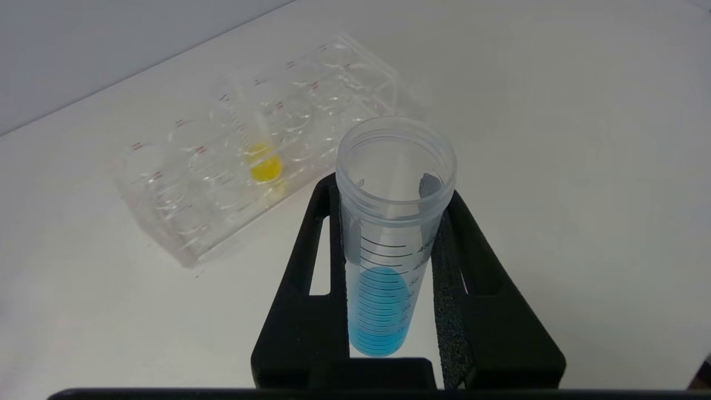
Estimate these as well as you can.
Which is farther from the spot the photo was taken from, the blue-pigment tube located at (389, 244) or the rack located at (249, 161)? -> The rack.
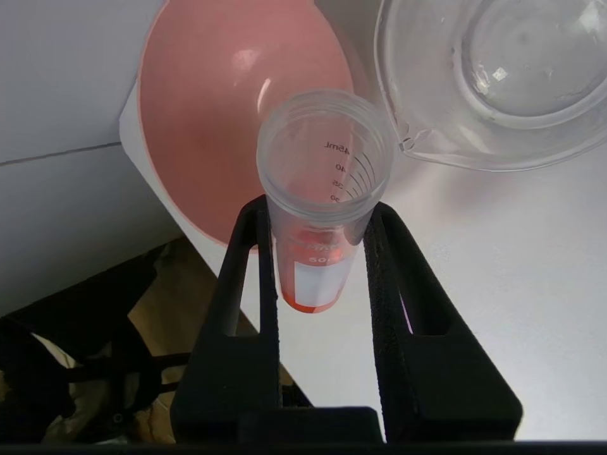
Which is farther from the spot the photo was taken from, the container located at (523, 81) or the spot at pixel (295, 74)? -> The spot at pixel (295, 74).
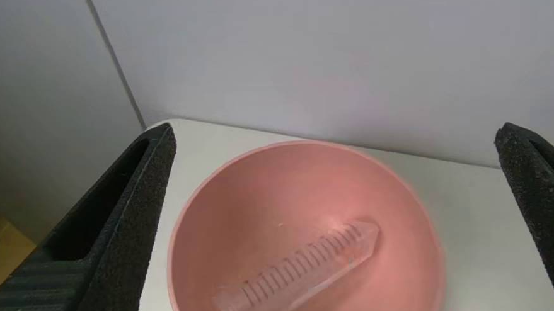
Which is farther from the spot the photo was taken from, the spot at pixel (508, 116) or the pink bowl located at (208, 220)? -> The spot at pixel (508, 116).
